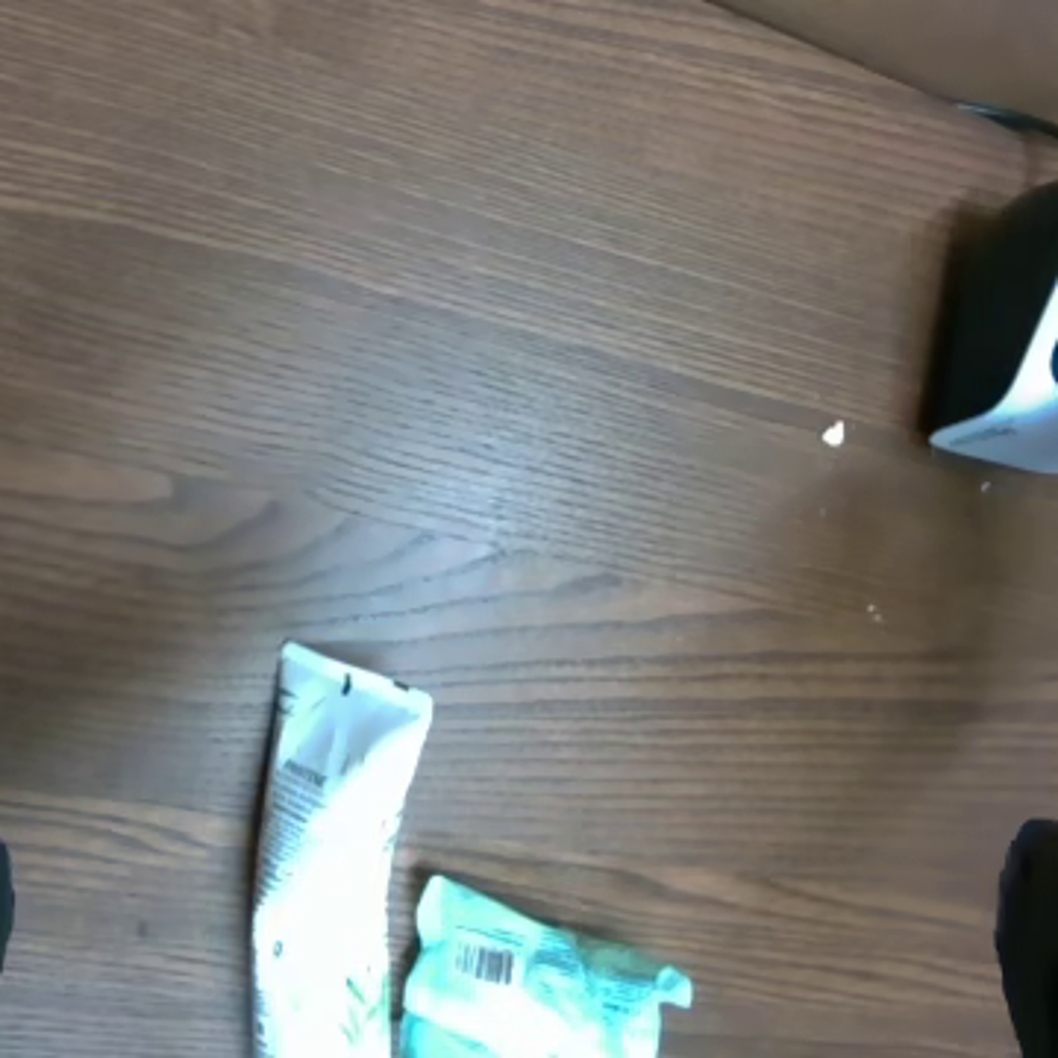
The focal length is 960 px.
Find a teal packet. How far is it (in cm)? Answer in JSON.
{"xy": [524, 988], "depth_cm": 35.8}
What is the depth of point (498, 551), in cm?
39.5
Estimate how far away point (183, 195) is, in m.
0.358
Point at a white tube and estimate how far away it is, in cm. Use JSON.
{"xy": [354, 718], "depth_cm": 33.6}
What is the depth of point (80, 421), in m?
0.349
